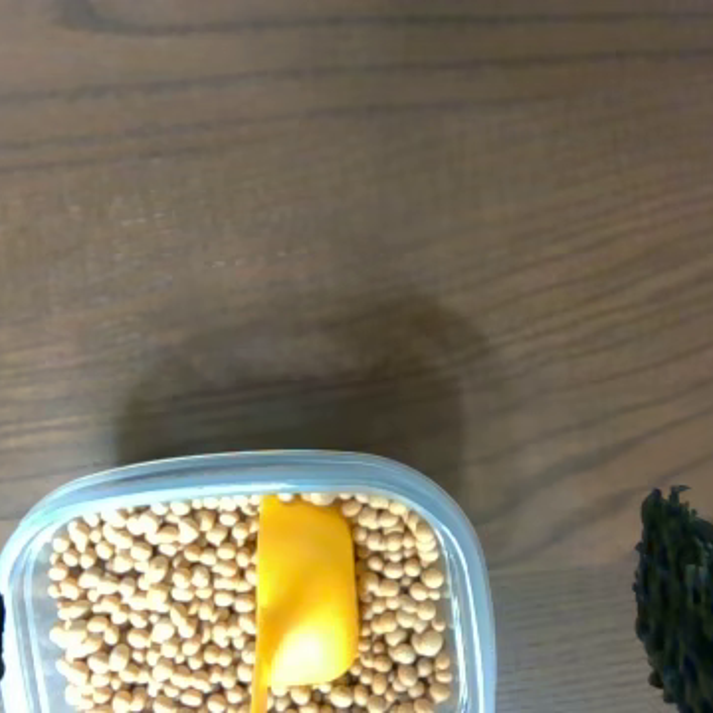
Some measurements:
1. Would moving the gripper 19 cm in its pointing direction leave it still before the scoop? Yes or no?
no
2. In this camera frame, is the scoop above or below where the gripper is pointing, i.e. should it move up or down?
down
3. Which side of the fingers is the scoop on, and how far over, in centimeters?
right: 0.4 cm
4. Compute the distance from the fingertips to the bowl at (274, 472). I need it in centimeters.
11.4 cm
